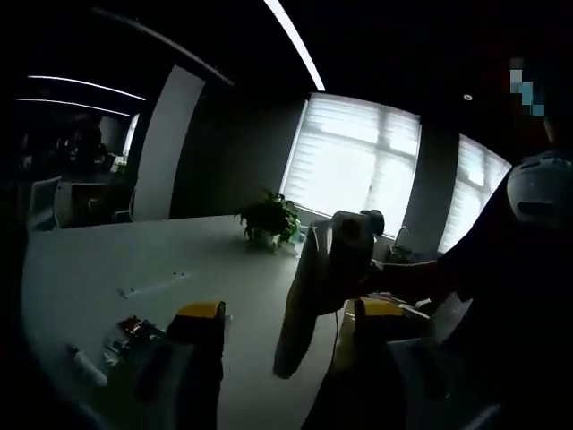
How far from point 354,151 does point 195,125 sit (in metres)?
3.152

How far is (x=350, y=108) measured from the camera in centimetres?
235.9

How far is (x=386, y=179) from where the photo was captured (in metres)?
2.265

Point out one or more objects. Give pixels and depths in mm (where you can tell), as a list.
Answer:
- potted plant (269,218): 1120 mm
- white table (107,269)
- tube (303,309): 146 mm
- person (510,296)

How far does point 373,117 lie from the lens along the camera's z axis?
7.377ft

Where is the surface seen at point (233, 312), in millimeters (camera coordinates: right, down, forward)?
(-180, 306, 521)

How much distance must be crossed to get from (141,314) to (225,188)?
9.468 ft

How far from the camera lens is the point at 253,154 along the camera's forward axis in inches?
112.28

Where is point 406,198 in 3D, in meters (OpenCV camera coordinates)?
(1.558, -0.222, 2.172)

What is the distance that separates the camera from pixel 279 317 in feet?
1.842

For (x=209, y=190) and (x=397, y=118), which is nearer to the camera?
(x=397, y=118)

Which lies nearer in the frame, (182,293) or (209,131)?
(182,293)

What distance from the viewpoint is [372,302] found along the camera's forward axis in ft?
0.314

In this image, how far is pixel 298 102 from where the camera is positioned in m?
2.565

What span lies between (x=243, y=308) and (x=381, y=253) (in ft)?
7.229

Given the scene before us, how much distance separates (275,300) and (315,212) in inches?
79.78

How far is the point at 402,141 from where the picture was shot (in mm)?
2132

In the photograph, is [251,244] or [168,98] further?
[168,98]
